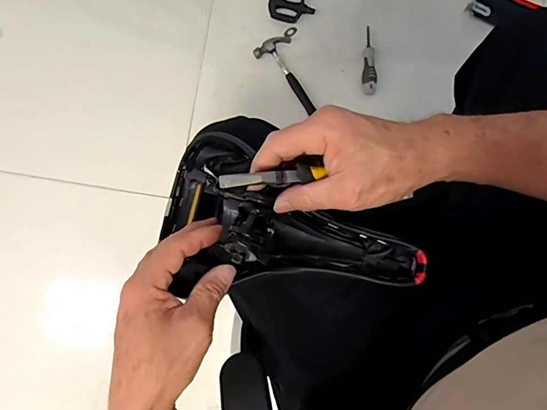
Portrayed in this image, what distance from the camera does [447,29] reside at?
41.10 inches

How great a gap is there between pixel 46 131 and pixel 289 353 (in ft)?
2.966

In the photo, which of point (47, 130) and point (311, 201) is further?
point (47, 130)

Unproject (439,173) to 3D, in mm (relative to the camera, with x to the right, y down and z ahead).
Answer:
(122, -23, 311)

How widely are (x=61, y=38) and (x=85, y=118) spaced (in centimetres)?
21.8

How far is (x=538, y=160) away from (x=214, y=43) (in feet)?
2.847

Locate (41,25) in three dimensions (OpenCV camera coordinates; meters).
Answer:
(-0.601, -0.465, 1.016)

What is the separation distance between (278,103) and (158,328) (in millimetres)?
793

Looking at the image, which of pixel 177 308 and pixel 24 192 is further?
pixel 24 192

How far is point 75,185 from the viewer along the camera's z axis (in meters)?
1.007

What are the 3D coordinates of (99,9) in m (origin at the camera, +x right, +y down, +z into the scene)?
(-0.474, -0.531, 1.076)

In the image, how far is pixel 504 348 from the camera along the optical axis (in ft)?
1.007

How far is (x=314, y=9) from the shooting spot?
1.008 m

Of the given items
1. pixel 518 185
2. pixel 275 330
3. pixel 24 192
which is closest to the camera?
pixel 518 185

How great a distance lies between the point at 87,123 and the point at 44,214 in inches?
10.08

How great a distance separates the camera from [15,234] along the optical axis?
0.996 meters

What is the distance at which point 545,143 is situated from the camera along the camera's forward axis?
0.966ft

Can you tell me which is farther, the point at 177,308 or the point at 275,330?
the point at 275,330

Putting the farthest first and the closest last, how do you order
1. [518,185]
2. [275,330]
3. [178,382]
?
[275,330] → [518,185] → [178,382]

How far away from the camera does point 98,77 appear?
1043mm

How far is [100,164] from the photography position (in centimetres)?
102.2

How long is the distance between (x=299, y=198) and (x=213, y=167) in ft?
0.391

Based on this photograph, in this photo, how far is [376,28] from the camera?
107.0 cm
